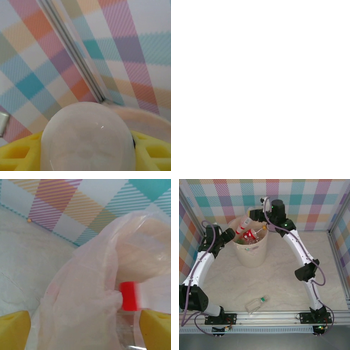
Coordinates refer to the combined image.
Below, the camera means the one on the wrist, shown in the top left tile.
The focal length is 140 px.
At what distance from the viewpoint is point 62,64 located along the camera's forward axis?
0.64 m

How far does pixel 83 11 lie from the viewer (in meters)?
0.44

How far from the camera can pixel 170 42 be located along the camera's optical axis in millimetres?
298

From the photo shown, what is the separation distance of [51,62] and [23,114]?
24.9 centimetres

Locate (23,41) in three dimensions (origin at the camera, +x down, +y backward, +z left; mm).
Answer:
(-168, -531, 236)

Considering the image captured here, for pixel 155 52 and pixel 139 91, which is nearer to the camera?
pixel 155 52

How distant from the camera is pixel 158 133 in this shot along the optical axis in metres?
0.20

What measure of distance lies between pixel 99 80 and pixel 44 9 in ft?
1.25

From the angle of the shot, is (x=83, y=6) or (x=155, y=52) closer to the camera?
(x=155, y=52)

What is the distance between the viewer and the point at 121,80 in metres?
0.54

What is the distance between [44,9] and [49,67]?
22.6 cm

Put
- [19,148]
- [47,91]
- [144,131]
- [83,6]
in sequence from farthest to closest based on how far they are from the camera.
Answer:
[47,91] → [83,6] → [144,131] → [19,148]

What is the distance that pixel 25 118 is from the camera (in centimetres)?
59.3

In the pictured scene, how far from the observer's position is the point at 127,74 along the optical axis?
48.6cm

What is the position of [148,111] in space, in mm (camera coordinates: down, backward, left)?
(101, -545, -244)

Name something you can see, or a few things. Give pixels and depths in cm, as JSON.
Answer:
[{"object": "whitish bottle", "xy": [87, 139], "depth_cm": 7.5}]

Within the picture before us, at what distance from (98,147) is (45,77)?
0.57m

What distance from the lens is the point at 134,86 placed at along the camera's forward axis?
1.648 ft
